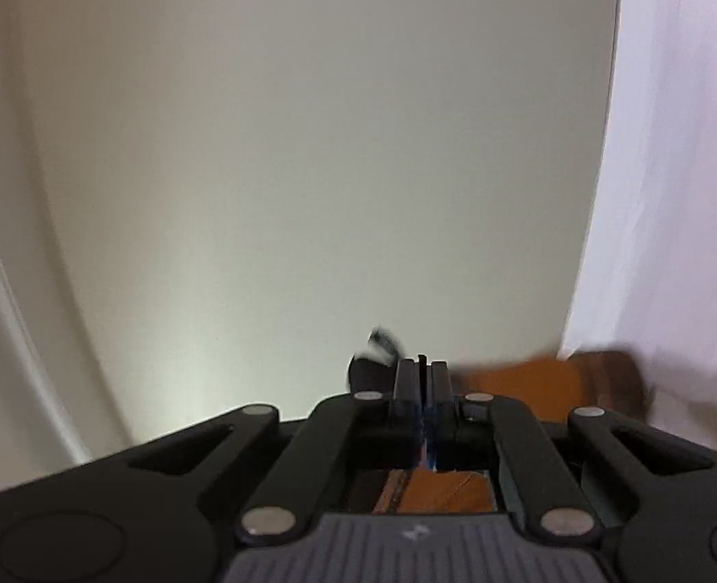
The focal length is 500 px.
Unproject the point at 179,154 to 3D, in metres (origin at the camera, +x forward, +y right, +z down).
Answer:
(1.875, -0.716, -0.524)

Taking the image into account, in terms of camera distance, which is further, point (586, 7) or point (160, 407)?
point (160, 407)

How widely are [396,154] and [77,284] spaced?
1.73 meters

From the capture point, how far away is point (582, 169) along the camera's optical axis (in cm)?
175.0

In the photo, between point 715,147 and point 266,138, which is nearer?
point 715,147

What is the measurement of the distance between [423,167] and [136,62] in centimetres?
118.2

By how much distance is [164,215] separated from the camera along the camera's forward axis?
6.693 ft

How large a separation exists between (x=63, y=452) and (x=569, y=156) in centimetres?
298.6

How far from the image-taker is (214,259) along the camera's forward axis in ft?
7.00

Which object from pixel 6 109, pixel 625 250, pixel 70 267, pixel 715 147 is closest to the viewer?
pixel 715 147

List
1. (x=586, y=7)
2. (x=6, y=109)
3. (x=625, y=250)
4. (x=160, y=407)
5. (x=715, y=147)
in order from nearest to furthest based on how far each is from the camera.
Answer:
(x=715, y=147) < (x=625, y=250) < (x=586, y=7) < (x=6, y=109) < (x=160, y=407)

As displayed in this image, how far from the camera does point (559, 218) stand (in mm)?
1875

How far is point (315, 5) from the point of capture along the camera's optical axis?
1.52 metres

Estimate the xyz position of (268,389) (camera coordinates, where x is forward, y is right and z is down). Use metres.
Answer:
(2.546, -0.461, 0.501)

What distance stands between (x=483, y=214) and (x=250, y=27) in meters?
1.11

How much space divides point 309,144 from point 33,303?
1703mm

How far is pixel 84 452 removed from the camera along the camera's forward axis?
2.50 meters

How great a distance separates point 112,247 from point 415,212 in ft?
4.56

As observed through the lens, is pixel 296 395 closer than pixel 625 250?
No

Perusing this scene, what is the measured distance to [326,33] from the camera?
156.9 centimetres

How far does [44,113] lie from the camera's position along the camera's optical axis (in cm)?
181.6

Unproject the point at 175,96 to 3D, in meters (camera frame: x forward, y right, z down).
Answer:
(1.742, -0.709, -0.714)

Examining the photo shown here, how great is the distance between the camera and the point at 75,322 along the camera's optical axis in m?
2.46
